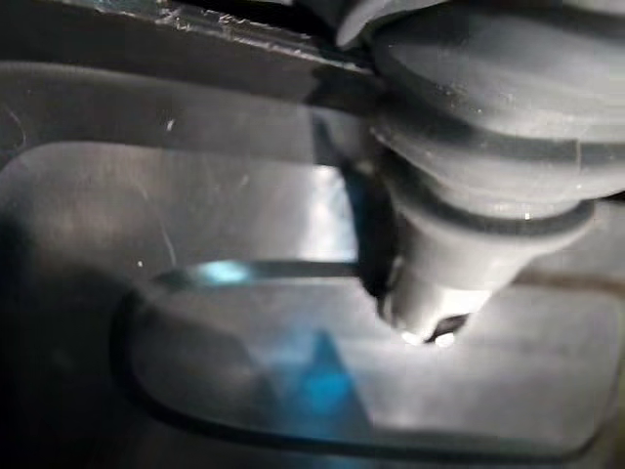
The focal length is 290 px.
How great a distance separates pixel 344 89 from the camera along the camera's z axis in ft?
0.29

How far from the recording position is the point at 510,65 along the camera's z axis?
0.190ft
